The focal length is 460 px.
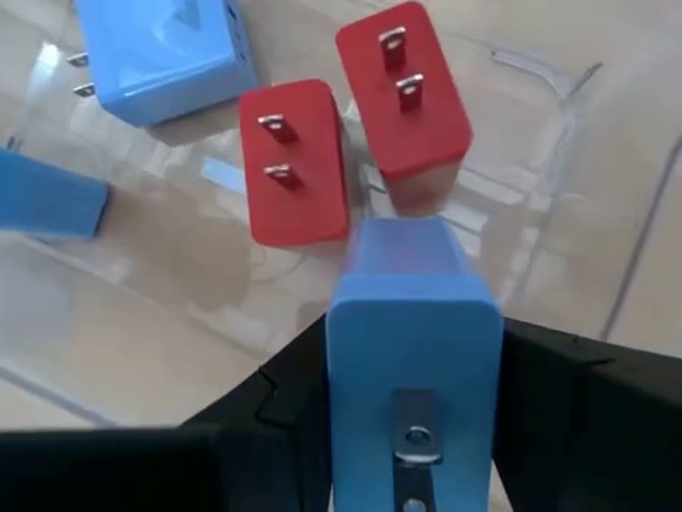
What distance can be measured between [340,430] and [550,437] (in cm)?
3.2

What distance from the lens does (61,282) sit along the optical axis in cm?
20.7

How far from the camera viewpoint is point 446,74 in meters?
0.12

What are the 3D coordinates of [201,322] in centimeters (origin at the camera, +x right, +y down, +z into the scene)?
(-5.8, 2.7, 19.5)

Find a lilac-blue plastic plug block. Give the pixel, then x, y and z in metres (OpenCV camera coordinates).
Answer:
(411, 342), at (0.011, 0.014, 0.073)

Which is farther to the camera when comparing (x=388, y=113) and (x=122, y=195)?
(x=122, y=195)

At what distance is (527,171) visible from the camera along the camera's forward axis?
0.580ft

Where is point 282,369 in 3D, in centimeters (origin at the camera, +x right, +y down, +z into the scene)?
(-0.9, 1.8, 7.3)

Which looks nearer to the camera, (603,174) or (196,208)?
(603,174)

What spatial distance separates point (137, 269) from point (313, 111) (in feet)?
0.38

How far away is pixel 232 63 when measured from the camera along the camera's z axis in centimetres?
17.2

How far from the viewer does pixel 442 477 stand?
7.9cm

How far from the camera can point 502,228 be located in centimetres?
17.7

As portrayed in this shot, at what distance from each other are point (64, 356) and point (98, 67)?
0.397 ft

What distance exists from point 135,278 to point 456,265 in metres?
0.16

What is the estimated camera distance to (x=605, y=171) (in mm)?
172

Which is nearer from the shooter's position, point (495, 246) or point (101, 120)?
point (495, 246)

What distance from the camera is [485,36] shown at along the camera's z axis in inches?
7.19
